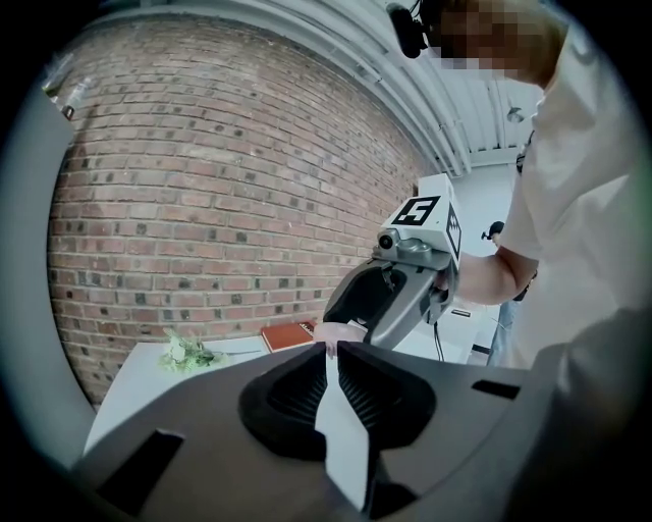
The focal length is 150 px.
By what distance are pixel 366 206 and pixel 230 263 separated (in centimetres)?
79.4

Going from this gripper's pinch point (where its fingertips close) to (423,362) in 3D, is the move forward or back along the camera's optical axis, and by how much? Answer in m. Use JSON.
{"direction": "back", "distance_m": 0.049}

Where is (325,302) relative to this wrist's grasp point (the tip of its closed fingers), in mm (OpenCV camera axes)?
(-26, 150, 679)

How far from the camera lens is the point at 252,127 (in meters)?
0.473

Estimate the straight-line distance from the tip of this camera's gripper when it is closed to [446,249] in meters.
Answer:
0.131

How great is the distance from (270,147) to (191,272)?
0.582 m

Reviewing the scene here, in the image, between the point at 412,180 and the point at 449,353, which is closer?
the point at 449,353

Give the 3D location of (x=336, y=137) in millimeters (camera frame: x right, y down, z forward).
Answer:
(43, -714, 723)

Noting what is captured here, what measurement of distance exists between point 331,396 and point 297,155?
905 mm

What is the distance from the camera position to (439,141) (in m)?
1.214

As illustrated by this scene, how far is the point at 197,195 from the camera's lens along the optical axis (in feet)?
1.348

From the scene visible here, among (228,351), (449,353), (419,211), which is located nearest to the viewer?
(419,211)

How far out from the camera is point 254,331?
0.580 metres

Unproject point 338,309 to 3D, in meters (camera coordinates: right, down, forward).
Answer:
(0.010, 0.049, 0.158)

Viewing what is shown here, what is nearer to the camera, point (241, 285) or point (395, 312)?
point (395, 312)

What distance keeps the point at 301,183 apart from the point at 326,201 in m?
0.156

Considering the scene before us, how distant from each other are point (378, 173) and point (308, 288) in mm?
896

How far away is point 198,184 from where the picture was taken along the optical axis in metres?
0.405

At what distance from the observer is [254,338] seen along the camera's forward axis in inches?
21.98

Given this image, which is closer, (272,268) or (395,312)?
(395,312)

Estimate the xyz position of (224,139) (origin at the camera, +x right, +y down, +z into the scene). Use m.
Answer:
(-0.399, -0.476, 0.424)

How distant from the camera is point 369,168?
89.7 centimetres

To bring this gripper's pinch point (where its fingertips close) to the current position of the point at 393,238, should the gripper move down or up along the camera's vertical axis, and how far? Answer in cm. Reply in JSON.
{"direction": "up", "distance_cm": 8.3}

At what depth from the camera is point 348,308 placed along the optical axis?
6.59 inches

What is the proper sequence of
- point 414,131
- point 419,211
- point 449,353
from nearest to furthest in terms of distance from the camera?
point 419,211, point 449,353, point 414,131

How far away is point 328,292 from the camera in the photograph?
0.795 m

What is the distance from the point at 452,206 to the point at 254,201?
1.998 ft
